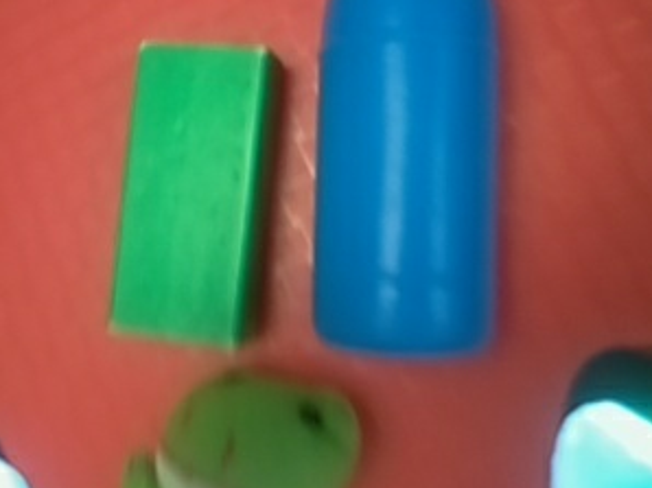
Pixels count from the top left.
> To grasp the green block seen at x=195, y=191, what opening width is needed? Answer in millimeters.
Roughly 28 mm
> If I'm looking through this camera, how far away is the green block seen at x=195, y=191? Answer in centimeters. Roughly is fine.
Roughly 14 cm
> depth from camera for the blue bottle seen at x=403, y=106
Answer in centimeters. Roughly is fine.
Roughly 12 cm
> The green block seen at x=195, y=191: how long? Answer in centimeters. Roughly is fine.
Roughly 6 cm
